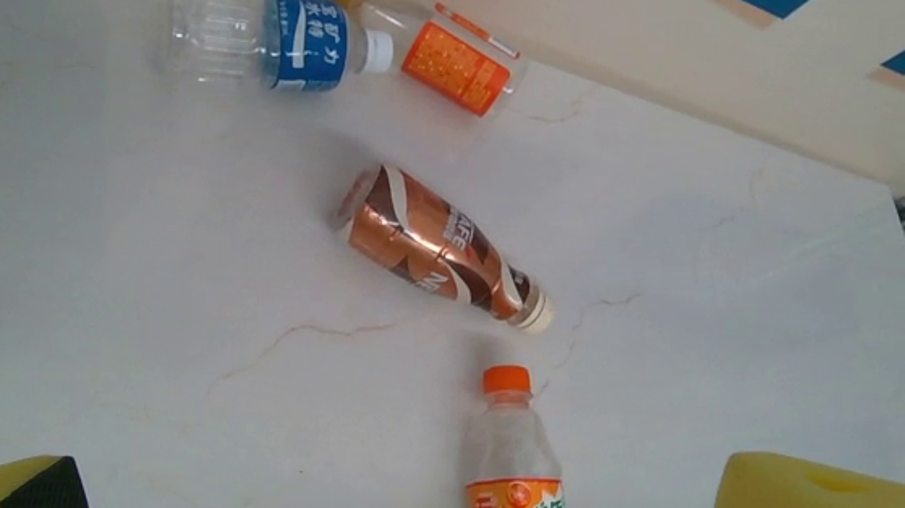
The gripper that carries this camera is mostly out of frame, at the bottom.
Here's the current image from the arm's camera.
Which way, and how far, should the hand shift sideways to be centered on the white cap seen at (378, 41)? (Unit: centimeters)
Roughly 1 cm to the left.

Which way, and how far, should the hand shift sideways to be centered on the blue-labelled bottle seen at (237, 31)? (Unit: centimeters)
Roughly 10 cm to the left.

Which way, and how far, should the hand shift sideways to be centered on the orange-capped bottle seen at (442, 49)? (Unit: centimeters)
Roughly 4 cm to the right.

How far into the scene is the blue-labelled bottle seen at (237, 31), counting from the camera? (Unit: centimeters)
It's 41 cm away.

